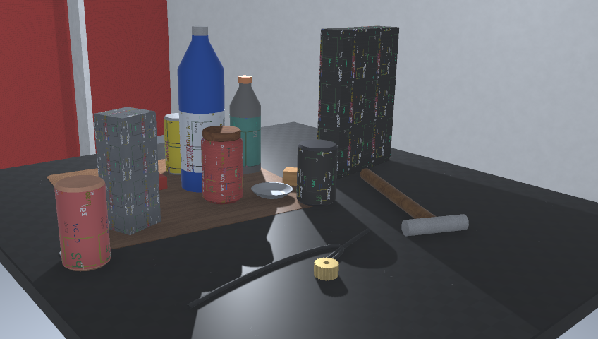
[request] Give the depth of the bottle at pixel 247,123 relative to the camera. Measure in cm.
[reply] 124.3 cm.
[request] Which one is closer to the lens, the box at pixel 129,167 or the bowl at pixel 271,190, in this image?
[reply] The box.
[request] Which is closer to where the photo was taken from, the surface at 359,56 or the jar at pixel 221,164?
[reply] The jar at pixel 221,164.
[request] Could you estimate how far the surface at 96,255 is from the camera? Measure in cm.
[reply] 82.2 cm.
